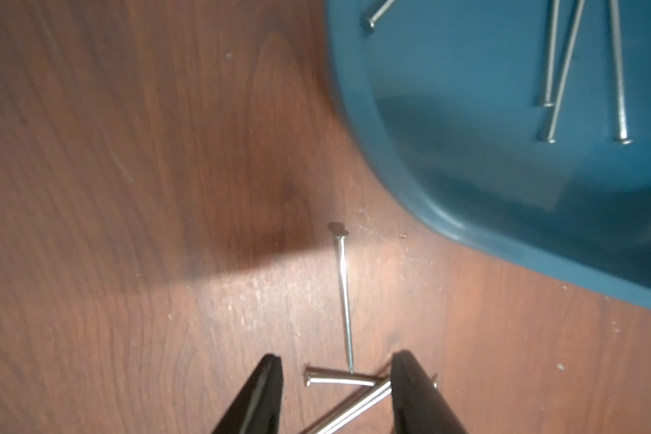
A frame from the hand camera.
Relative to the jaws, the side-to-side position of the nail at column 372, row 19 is 0.012 metres to the right.
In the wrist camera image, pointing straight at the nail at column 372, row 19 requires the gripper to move up.
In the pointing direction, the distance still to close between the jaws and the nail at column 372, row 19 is 0.065 metres.
